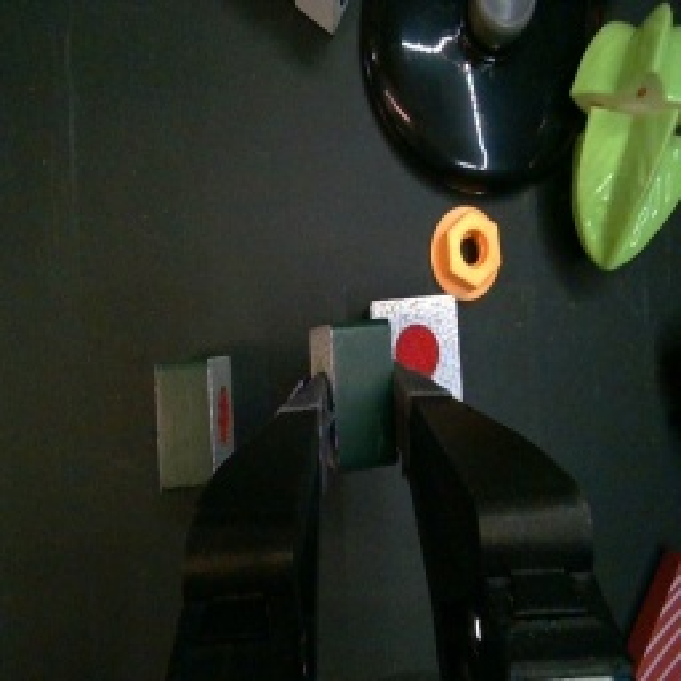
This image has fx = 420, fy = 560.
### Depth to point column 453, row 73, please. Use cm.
18.4

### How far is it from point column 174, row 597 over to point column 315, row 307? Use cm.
11.3

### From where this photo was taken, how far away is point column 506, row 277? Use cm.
19.7

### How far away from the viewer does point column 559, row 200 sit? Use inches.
7.9

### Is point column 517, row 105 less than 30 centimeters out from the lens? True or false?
true

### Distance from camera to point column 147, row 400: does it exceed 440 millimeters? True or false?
false

